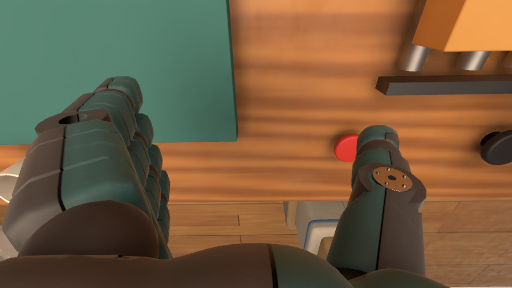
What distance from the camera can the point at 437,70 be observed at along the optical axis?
0.903 ft

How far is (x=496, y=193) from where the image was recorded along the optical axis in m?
0.400

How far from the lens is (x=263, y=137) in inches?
13.02

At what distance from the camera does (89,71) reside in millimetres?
248

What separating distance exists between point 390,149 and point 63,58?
1.113 feet

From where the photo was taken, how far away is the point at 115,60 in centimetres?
24.1

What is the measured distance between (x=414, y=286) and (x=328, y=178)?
0.350m

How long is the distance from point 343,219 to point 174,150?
302mm

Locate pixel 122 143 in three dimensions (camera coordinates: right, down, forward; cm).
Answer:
(-4.9, 0.0, 7.8)

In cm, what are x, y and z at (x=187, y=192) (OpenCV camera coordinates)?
(-12.9, 9.1, 39.7)

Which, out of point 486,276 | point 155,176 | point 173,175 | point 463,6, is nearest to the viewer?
point 155,176

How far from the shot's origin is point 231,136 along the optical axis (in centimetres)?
29.7

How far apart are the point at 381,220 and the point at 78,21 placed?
0.315 m

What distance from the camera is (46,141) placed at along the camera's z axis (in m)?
0.069

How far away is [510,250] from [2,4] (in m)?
3.266

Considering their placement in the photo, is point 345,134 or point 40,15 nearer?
point 40,15

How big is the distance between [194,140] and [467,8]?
31.0cm

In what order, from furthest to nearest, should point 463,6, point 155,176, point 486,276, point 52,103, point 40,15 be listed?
point 486,276 → point 52,103 → point 40,15 → point 463,6 → point 155,176

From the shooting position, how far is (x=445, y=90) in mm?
259

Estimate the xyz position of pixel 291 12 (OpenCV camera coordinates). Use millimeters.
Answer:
(40, -150, 240)

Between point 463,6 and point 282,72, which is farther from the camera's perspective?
point 282,72

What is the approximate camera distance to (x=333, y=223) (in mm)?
655
